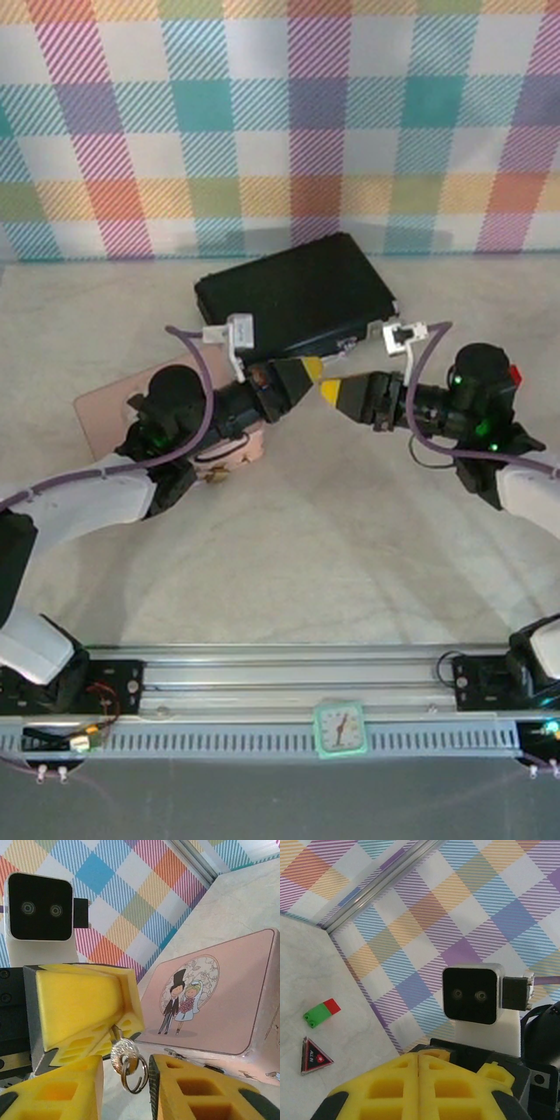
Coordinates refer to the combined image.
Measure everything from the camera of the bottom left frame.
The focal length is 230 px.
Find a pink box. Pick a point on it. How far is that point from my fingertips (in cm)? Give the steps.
Where the fingertips would meet: at (126, 1067), depth ≈ 9.3 cm
Pink box: at (213, 1003), depth ≈ 29.7 cm
Ahead = object depth - fingertip depth = 29.7 - 9.3 = 20.4 cm
Right of the fingertips ≈ 11.6 cm
Down from the fingertips ≈ -0.5 cm
Distance = √(ahead² + right² + down²) = √(20.4² + 11.6² + (-0.5)²) = 23.5 cm
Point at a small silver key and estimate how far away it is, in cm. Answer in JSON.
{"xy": [126, 1053], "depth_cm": 8.9}
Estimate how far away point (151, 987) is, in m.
0.45
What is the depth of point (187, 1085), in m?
0.07
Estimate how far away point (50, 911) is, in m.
0.15
